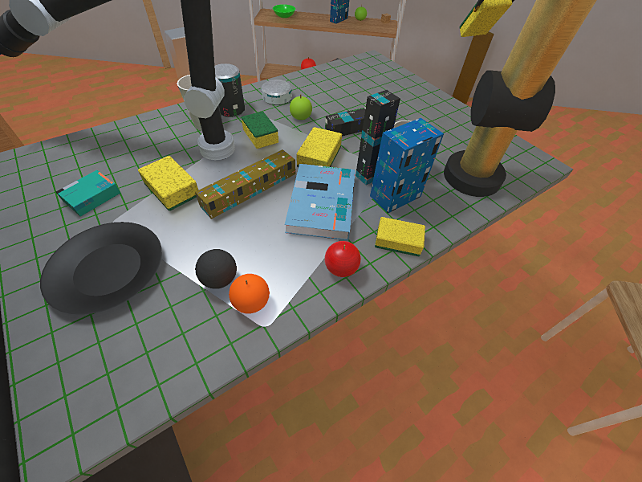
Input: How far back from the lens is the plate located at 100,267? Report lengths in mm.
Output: It's roughly 599 mm from the lens.
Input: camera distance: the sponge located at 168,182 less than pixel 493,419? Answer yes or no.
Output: yes
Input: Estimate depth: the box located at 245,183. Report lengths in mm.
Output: Roughly 690 mm.
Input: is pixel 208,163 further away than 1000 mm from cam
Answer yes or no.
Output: no
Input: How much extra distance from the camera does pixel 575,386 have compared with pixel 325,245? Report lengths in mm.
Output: by 773 mm
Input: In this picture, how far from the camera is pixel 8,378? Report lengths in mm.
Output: About 503 mm.
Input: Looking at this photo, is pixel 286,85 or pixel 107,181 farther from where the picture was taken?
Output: Pixel 286,85, by depth.
